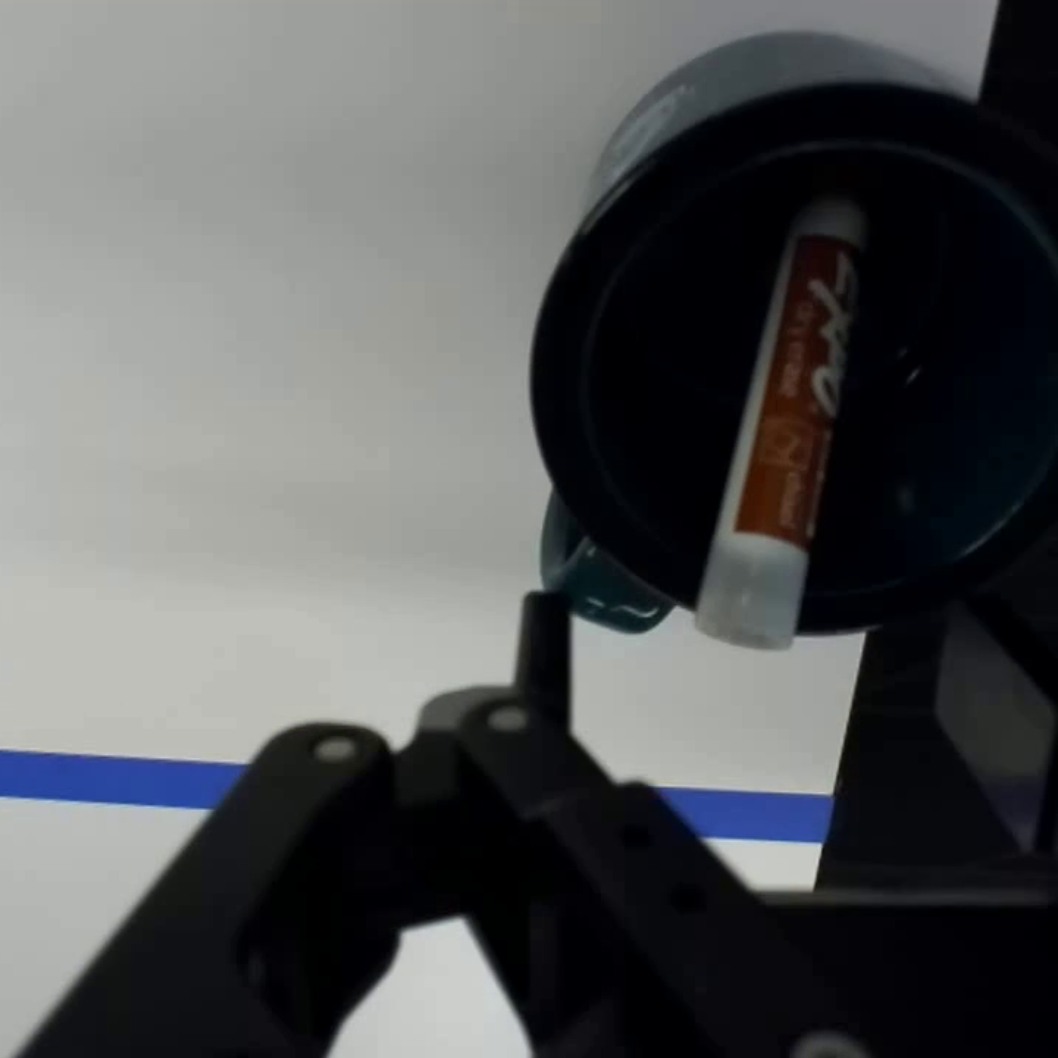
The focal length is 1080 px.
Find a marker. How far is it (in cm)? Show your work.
Location: (747, 592)
Opposite edges: (745, 412), (832, 429)
Span in pixels = √((832 - 745)² + (429 - 412)²) = 89 px
True span ≈ 1.6 cm
Depth = focal length × true span / span in pixels = 1080 × 1.6 / 89 = 19.4 cm
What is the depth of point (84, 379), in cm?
29.4
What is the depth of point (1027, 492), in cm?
19.5
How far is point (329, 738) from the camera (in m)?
0.117
